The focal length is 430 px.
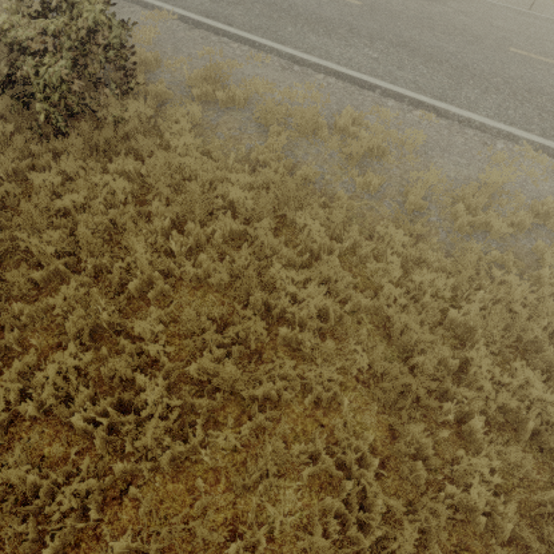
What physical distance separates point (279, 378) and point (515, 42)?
11395 mm

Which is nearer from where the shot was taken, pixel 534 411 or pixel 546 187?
pixel 534 411

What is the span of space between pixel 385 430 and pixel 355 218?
347cm

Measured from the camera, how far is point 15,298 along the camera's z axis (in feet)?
18.2

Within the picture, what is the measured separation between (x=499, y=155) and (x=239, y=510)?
24.8 feet

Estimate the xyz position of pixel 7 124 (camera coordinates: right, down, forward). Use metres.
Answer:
(-4.89, -2.75, 7.35)

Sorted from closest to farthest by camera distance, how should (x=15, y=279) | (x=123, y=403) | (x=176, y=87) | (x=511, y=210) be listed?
(x=123, y=403) < (x=15, y=279) < (x=511, y=210) < (x=176, y=87)

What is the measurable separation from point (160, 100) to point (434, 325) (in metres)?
6.71

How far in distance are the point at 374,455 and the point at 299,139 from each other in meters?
5.71

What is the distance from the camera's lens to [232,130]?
26.8 ft

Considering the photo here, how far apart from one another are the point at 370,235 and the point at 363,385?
2610mm

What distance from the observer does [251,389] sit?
472cm

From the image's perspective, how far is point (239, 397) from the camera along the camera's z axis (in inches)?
202

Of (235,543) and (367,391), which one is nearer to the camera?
(235,543)

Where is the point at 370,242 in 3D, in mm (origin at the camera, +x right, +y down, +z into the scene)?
(1387, -532, 6539)

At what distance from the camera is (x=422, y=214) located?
23.9 feet

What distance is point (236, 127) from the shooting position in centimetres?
822

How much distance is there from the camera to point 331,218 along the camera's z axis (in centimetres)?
665

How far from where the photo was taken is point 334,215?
659 cm

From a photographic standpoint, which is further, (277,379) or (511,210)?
(511,210)

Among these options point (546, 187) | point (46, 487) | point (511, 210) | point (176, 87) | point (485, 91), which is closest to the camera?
point (46, 487)

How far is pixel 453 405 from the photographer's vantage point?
16.7 ft

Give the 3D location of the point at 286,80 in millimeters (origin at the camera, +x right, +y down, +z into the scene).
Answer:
(181, -4409, 9491)
